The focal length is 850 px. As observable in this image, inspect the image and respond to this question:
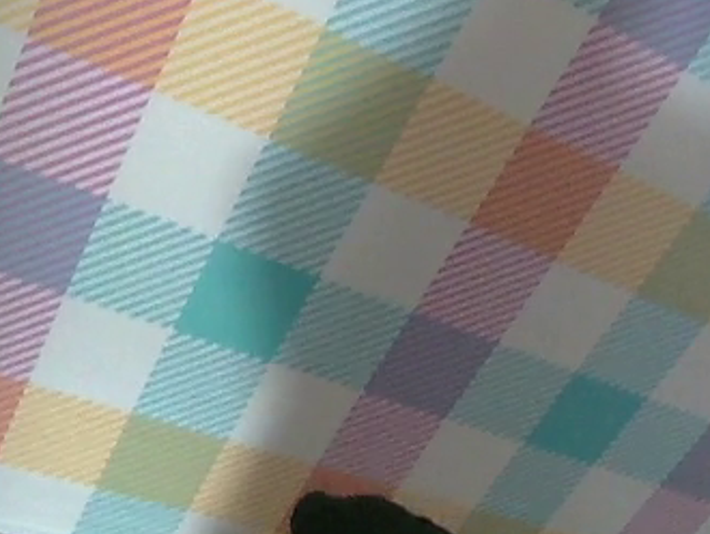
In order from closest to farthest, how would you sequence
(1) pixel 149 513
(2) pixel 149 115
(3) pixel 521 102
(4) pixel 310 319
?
1. (2) pixel 149 115
2. (3) pixel 521 102
3. (4) pixel 310 319
4. (1) pixel 149 513

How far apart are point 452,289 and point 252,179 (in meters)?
0.19

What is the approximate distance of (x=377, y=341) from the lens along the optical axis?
705 mm

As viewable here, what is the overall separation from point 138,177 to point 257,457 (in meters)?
0.28

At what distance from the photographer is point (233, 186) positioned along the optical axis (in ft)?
2.00

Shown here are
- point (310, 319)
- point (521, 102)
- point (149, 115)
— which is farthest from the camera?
point (310, 319)

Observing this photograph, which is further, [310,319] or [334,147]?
[310,319]

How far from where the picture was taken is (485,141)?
0.63 meters

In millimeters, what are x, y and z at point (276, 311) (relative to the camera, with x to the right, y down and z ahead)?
(-63, 35, 670)

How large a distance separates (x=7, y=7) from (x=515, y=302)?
44.7cm

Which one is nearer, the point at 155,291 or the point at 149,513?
the point at 155,291

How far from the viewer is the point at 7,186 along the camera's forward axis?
1.882 feet

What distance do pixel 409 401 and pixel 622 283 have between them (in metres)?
0.21

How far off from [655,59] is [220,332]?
1.270 ft

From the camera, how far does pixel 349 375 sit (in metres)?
0.72

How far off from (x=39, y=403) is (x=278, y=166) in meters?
0.28

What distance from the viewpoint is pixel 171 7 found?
539 mm

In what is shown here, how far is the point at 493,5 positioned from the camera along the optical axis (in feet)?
1.92

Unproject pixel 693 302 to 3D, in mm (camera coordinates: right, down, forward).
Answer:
(295, 31, 755)

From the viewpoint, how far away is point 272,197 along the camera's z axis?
2.035 ft

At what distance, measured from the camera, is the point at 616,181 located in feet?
2.22

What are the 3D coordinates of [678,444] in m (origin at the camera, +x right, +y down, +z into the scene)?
(0.315, 0.173, 0.842)

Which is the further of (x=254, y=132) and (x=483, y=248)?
(x=483, y=248)
